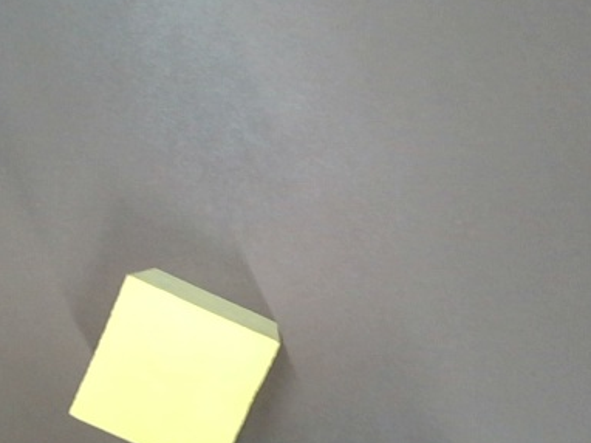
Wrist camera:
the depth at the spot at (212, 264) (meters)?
It's 0.283 m away.

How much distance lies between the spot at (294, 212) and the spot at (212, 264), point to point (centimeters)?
Estimated: 4.6 cm.

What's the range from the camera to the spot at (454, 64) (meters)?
It's 0.292 m away.

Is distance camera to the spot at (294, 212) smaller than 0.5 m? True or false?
True.

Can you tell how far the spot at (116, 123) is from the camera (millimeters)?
Around 284 mm.

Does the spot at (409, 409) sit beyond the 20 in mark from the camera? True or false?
False.

